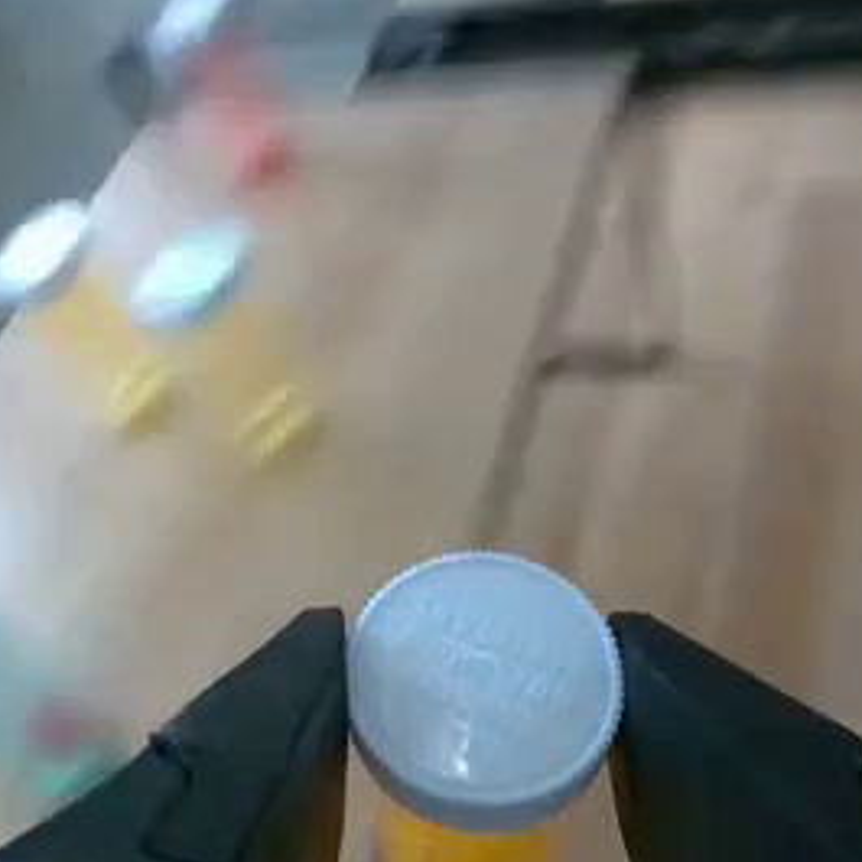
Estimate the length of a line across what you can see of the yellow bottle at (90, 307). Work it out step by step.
Physical span ≈ 6.4 cm
Opposite edges: (14, 232), (171, 388)
Span in pixels = √((171 - 14)² + (388 - 232)²) = 221 px
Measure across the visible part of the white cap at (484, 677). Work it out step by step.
Physical span ≈ 2.5 cm
Opposite edges: (484, 554), (484, 831)
Span in pixels = 831 - 554 = 277 px
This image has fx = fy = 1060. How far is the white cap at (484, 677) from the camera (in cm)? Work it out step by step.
Distance = focal length · physical span / span in pixels = 1060 · 2.5 / 277 = 9.6 cm
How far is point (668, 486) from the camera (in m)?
0.425
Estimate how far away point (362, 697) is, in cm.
9.1
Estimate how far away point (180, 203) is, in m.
0.388
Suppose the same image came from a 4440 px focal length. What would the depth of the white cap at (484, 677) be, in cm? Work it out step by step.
Distance = focal length · physical span / span in pixels = 4440 · 2.5 / 277 = 40.1 cm
